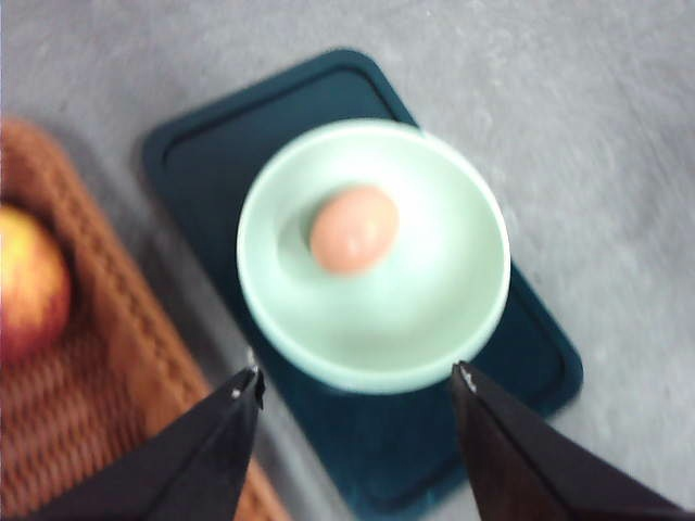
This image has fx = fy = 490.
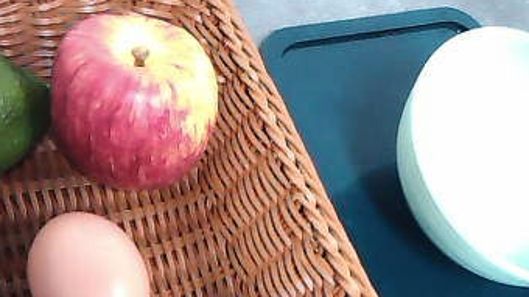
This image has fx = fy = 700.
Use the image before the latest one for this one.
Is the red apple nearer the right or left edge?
left
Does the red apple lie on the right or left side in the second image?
left
